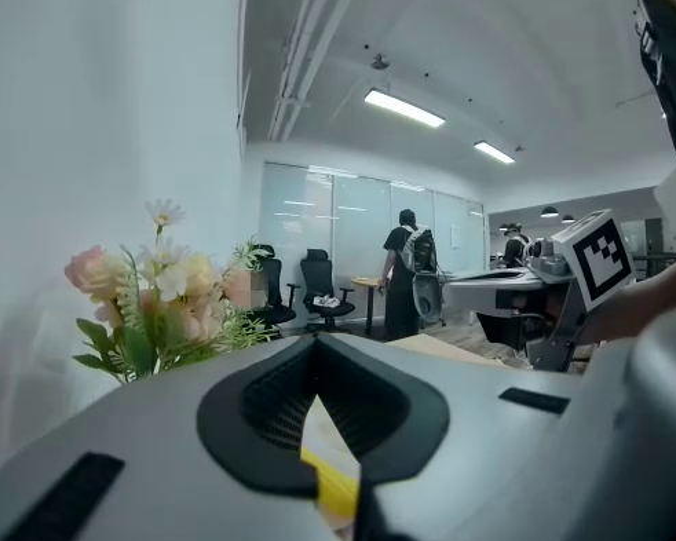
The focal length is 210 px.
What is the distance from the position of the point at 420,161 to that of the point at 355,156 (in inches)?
49.30

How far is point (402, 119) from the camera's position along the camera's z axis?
2182mm

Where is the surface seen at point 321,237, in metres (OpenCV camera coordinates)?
(-0.207, -0.421, 2.623)

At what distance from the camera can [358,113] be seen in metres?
2.067

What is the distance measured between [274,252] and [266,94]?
1.773 meters

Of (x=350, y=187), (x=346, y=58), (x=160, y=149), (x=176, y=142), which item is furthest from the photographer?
(x=350, y=187)

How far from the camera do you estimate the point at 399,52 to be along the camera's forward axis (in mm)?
1229

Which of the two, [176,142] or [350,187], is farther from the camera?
[350,187]

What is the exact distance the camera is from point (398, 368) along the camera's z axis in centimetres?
7.8

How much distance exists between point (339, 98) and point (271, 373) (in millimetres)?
2577

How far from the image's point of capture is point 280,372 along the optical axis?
3.26 inches

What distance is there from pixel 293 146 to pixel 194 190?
222.2 cm

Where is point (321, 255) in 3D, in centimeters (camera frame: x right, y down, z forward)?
(-19.9, -18.3, 252.8)

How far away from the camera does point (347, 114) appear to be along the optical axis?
6.828ft

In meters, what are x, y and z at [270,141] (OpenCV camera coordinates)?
(-0.858, -1.682, 2.273)

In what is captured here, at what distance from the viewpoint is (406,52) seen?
1.223 meters

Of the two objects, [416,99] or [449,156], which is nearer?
[416,99]

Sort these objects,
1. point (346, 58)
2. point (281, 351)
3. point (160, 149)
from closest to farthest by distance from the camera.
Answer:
point (281, 351) → point (160, 149) → point (346, 58)

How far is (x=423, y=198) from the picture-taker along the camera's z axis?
3.175m

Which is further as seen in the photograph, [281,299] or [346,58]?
[281,299]

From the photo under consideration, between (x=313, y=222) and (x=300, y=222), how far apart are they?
0.163 m

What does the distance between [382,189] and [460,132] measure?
143.2 centimetres

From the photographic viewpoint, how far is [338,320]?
2768 millimetres
